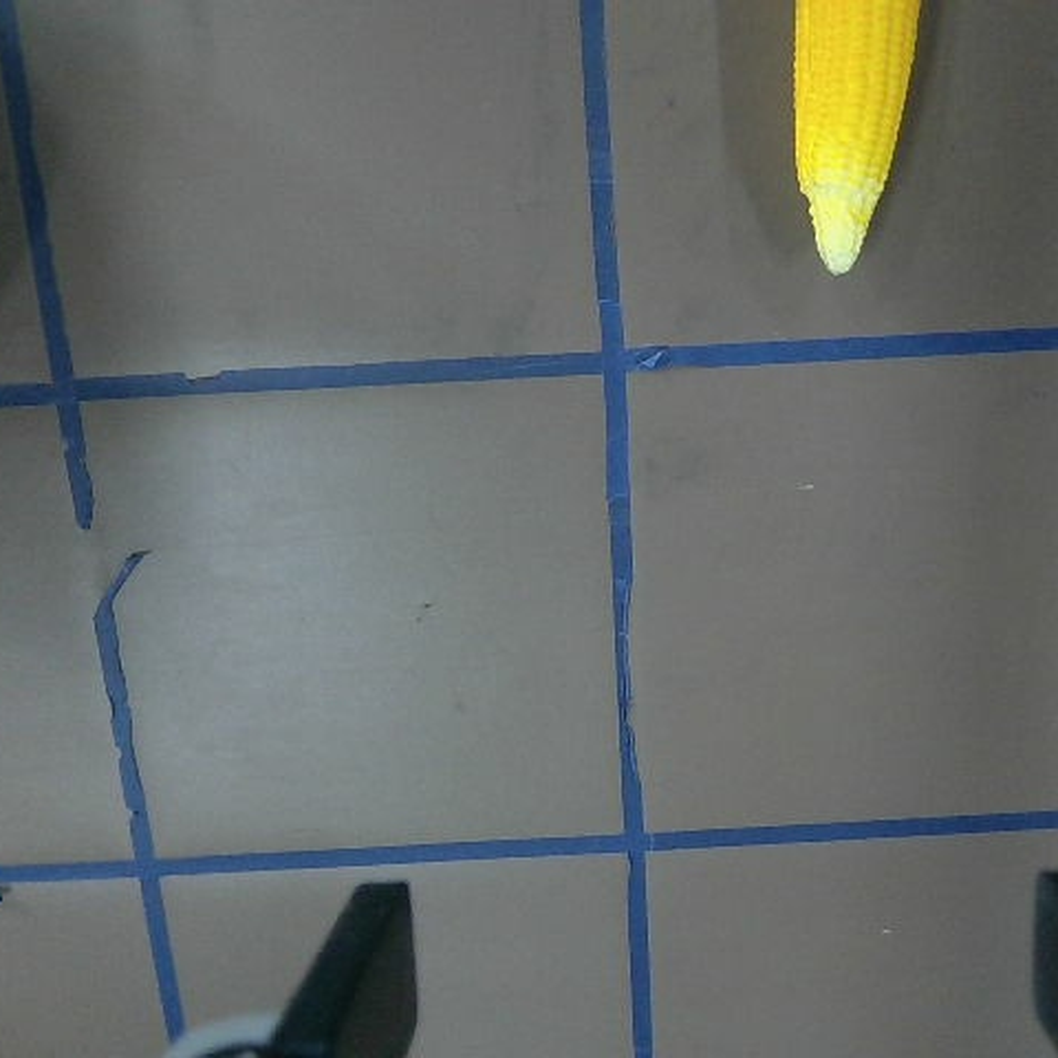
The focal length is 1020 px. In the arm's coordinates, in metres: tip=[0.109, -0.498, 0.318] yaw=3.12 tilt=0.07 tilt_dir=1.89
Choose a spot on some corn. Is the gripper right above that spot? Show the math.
Corn: at (854, 45)
Spot straight below the gripper: (656, 540)
Offset right in the picture ≈ 0.078 m
Offset up in the picture ≈ 0.200 m
Picture right, in the arm's axes = (cos(yaw), sin(yaw)) = (cos(3.12), sin(3.12)) = (-1.000, 0.022)
Picture up, in the arm's axes = (-sin(yaw), cos(yaw)) = (-0.022, -1.000)
Move = offset right × picture right + offset up × picture up = 0.078 × (-1.000, 0.022) + 0.200 × (-0.022, -1.000) = (-0.082, -0.198) m
Goal = tip + move = (0.109, -0.498) + (-0.082, -0.198) = (0.027, -0.696) m
Length of the move = √((-0.082)² + (-0.198)²) = 0.214 m
Lined up (within 0.02 m)? 0.214 ≥ 0.02, so no
